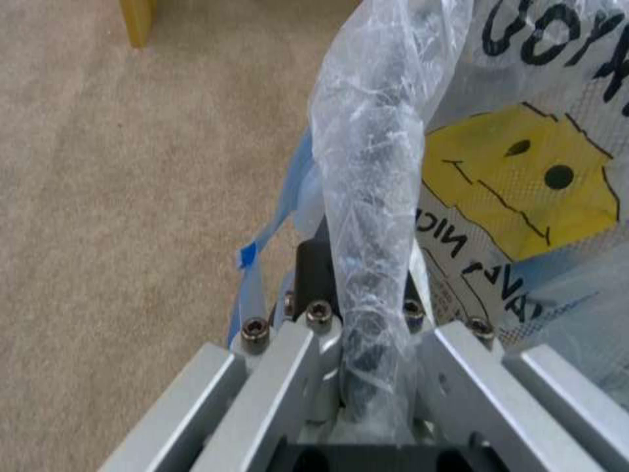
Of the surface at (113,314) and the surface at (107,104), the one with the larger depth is the surface at (107,104).
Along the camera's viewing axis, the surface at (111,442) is 338 mm out.
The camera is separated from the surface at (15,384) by 354 mm.
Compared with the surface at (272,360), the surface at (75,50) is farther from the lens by 596 mm.
